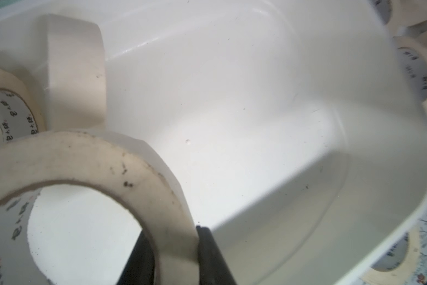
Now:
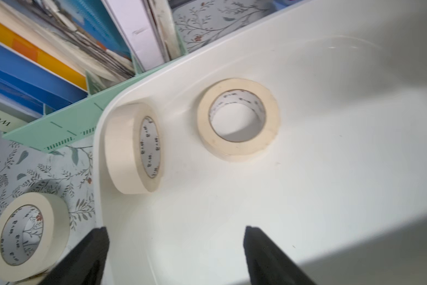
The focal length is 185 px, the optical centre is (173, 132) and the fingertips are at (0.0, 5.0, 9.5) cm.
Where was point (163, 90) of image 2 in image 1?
[24, 44]
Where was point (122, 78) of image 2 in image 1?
out of view
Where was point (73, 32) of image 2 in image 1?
out of view
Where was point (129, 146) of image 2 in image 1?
out of view
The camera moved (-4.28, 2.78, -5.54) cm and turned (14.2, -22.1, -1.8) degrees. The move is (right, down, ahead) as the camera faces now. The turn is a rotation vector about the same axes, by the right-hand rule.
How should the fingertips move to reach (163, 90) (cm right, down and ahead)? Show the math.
Same point in image 1: (24, 44)
Lens distortion: small
Without the rotation = (24, 44) rotated by (-14.2, 22.1, 1.8) degrees = (125, 103)
Disparity in x = 125 − 163 = -38 px
Pixels from centre = 125 − 173 = -48 px
Depth = (focal length × move right − pixels from centre × move ahead) / disparity = (185 × (-4.28) − (-48) × (-5.54)) / (-38) = (-791.8 − 265.92) / (-38) = -1057.72 / (-38) = 27.8 cm
Right of the camera ≈ -1.4 cm
Down from the camera ≈ -5.9 cm
From the fingertips = (right, down, depth) − fingertips = (-1.4, -5.9, 27.8) − (0.0, 5.0, 9.5) = (-1.4, -10.9, 18.3) cm
Between the fingers? no
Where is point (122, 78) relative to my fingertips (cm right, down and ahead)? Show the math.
Same point in image 1: out of view, so can't triangulate
Estimated depth ≈ 31.0 cm
Right of the camera ≈ -8.5 cm
Down from the camera ≈ -8.4 cm
From the fingertips = (right, down, depth) − fingertips = (-8.5, -8.4, 31.0) − (0.0, 5.0, 9.5) = (-8.5, -13.4, 21.5) cm
Between the fingers? no
